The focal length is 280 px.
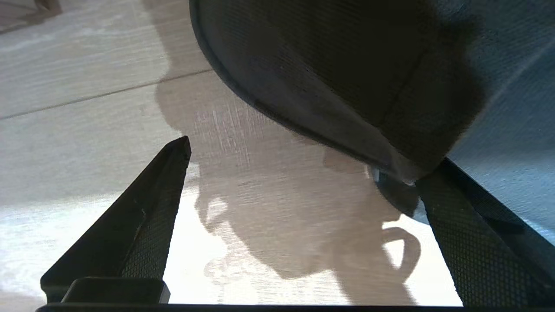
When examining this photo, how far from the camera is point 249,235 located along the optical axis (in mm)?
190

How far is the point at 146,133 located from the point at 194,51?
0.061 m

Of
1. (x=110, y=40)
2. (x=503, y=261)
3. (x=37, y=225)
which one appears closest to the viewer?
(x=503, y=261)

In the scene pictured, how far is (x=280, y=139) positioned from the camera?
16.5 cm

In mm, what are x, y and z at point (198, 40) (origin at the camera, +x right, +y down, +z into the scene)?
(-44, -63, 153)

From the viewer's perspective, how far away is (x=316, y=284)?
7.58 inches

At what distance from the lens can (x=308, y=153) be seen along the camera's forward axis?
6.46 inches

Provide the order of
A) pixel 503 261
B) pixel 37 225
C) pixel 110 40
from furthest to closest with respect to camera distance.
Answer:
1. pixel 37 225
2. pixel 110 40
3. pixel 503 261

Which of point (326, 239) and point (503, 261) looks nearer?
point (503, 261)

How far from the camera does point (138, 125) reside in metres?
0.177

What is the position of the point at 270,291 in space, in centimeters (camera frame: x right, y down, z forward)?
(-0.6, 9.8, 20.1)

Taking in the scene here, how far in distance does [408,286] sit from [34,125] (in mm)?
274

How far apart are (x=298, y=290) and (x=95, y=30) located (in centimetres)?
21.1

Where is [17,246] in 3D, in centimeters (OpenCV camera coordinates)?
(-21.8, 7.5, 23.1)

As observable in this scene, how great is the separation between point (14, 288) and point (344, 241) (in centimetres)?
29.4

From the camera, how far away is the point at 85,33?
164 millimetres

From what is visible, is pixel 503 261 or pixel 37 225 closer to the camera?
pixel 503 261

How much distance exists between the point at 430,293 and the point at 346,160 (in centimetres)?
10.6

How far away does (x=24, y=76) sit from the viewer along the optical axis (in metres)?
0.180

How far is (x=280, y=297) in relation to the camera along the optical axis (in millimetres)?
201

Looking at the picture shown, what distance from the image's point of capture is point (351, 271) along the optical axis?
0.185 m

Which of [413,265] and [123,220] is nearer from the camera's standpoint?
[123,220]

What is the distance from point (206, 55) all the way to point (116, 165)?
10.0 cm
